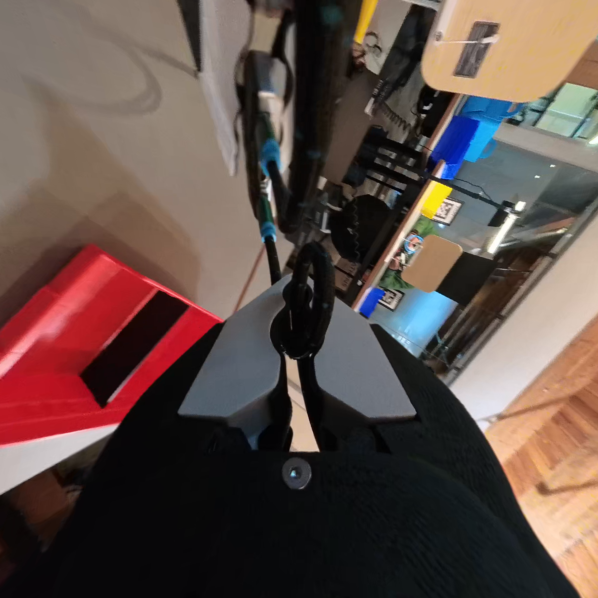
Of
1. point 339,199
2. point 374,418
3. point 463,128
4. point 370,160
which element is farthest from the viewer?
point 339,199

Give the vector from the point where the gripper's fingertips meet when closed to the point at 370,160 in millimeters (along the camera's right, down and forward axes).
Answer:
(564, -1081, 1826)

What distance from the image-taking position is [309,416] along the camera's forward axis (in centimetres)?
8.3

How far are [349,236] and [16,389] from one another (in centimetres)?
199.4

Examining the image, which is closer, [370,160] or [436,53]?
[436,53]

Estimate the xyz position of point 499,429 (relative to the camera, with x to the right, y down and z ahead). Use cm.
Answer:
(269.8, 176.6, 338.3)

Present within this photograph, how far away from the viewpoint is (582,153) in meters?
2.830

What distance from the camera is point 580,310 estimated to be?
297.8 cm

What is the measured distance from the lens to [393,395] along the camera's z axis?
0.069 m

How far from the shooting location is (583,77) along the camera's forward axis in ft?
6.193

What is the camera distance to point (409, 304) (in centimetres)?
380.3

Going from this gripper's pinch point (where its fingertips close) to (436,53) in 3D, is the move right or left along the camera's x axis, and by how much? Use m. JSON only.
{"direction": "right", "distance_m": 0.249}

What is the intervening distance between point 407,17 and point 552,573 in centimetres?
296.4

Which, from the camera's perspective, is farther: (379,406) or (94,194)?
(94,194)

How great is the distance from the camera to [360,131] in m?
0.641

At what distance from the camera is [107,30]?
0.228 m

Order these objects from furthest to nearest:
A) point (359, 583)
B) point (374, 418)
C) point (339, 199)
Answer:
point (339, 199) > point (374, 418) > point (359, 583)

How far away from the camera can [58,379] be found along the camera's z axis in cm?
36.1

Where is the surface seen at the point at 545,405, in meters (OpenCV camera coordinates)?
(3.085, 1.329, 3.144)

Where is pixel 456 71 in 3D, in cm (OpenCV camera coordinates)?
(29.1, -42.1, 46.4)

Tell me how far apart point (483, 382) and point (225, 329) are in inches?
173.94

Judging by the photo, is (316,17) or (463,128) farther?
(463,128)

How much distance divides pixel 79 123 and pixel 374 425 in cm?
36.1

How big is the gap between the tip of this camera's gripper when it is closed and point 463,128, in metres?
2.036

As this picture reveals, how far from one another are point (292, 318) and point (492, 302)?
13.988ft

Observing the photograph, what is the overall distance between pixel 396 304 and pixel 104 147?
2684 mm

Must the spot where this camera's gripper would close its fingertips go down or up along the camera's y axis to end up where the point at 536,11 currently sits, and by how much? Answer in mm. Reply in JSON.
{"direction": "up", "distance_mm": 423}
